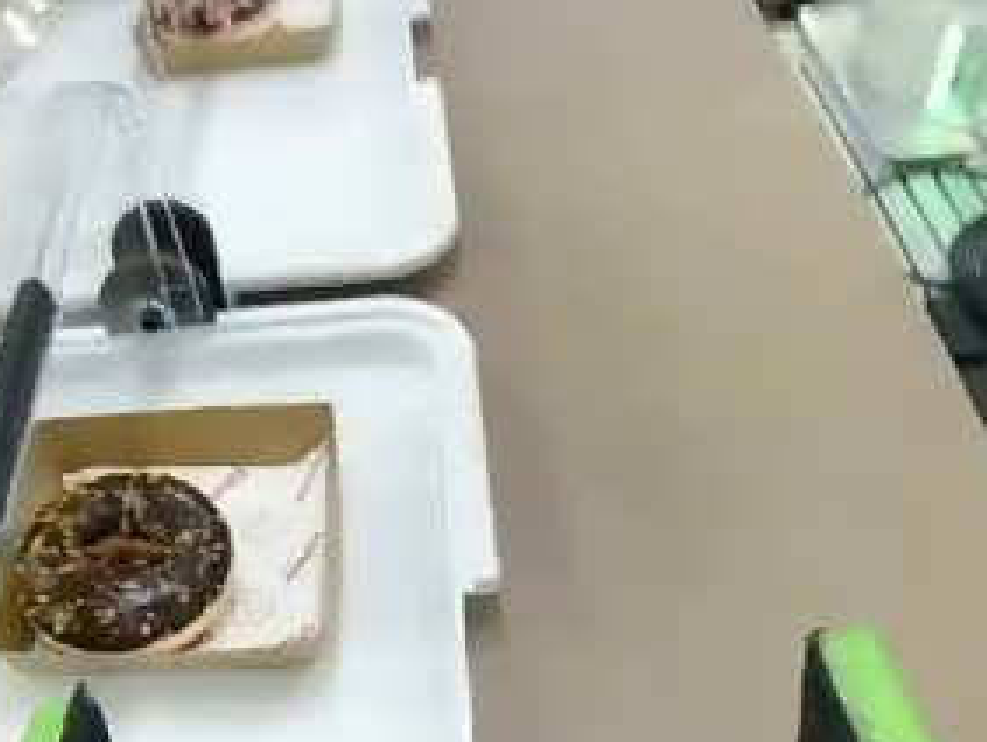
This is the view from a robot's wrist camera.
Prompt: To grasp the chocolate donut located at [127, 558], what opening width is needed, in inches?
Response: Approximately 3.6 in.

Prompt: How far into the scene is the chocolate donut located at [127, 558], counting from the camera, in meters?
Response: Approximately 0.529 m.

